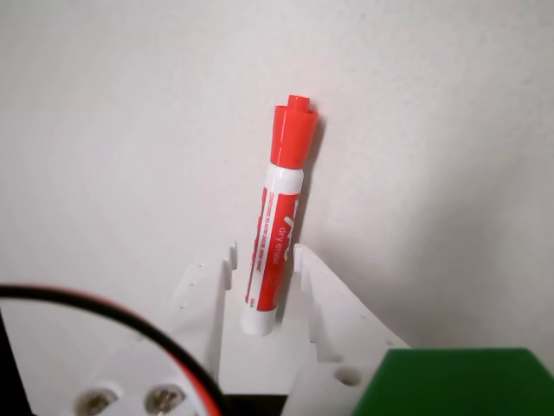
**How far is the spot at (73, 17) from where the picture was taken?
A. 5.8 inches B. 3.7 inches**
A

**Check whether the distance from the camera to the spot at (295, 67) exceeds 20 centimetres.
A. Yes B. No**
B

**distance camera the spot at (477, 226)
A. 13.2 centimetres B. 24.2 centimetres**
A

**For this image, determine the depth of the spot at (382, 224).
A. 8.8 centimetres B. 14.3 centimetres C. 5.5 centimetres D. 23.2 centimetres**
B

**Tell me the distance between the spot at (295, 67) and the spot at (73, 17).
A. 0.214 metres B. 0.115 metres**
B

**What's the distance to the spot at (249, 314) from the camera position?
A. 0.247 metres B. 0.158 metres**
B

